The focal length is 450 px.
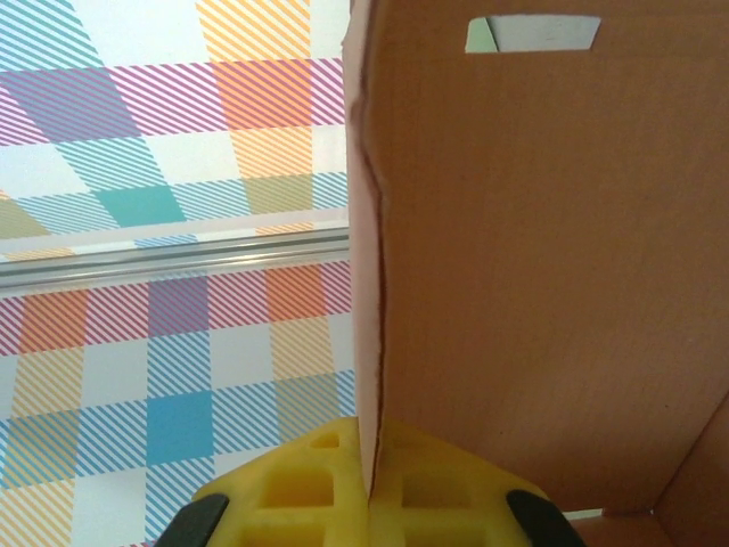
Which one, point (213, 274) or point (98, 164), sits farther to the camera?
point (213, 274)

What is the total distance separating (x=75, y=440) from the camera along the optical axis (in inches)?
23.10

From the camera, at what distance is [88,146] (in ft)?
1.535

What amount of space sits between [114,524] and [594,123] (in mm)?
675

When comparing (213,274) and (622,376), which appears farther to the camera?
(213,274)

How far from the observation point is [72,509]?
55.7cm

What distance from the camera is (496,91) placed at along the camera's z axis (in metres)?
0.097

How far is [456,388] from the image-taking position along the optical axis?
149mm

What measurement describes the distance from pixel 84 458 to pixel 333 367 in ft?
1.135

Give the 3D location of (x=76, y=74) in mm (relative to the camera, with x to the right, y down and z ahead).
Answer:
(-247, -175, 388)

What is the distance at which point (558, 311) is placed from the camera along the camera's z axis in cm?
13.2

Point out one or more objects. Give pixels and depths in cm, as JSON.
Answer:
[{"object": "brown paper box", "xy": [535, 262], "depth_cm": 12.3}, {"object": "plaid wall", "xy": [171, 342], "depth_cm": 64.9}]

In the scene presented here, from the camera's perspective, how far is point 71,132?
0.448 meters

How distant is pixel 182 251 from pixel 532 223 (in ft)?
2.126

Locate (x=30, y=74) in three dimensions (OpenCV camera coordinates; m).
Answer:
(-0.283, -0.172, 0.382)

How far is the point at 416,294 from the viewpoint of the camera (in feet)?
0.418

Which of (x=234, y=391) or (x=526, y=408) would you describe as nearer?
(x=526, y=408)

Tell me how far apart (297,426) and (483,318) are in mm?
540
